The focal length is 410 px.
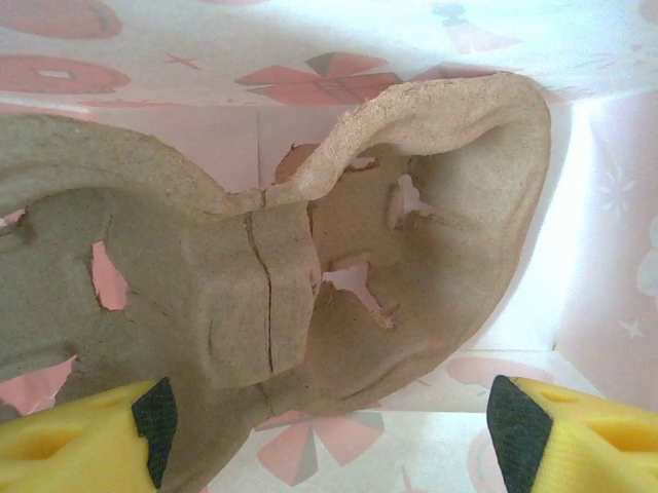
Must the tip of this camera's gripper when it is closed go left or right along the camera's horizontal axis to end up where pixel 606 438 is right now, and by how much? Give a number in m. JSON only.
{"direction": "right", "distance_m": 0.047}

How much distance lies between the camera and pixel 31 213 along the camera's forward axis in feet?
0.252

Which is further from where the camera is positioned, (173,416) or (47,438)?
(173,416)

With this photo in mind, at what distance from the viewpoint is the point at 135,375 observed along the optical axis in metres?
0.094

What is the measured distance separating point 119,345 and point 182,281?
0.027 metres

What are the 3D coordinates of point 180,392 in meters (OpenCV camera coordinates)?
(-0.033, 0.033, 0.092)

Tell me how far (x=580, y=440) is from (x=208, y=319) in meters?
0.067

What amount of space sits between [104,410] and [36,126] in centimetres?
5.1

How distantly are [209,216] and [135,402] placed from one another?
0.039 m

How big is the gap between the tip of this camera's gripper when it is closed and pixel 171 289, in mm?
43

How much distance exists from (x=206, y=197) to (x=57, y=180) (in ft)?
0.073

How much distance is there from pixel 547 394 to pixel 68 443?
0.086 m

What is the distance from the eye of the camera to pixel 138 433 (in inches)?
3.04

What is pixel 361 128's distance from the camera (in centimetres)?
7.9

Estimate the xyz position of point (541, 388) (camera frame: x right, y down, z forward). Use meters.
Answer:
(0.044, 0.028, 0.081)

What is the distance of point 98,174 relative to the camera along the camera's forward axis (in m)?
0.062

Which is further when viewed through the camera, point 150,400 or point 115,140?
point 150,400

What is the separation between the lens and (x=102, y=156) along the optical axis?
6.1cm

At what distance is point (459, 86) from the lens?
87mm

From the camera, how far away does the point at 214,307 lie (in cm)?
7.9

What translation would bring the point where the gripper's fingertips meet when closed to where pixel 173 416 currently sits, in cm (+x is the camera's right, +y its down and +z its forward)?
(-3.7, 0.4, 0.0)

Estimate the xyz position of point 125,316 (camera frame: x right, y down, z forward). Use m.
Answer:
(-0.045, 0.016, 0.091)

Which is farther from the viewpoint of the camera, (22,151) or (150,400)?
(150,400)

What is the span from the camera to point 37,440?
7.0 centimetres
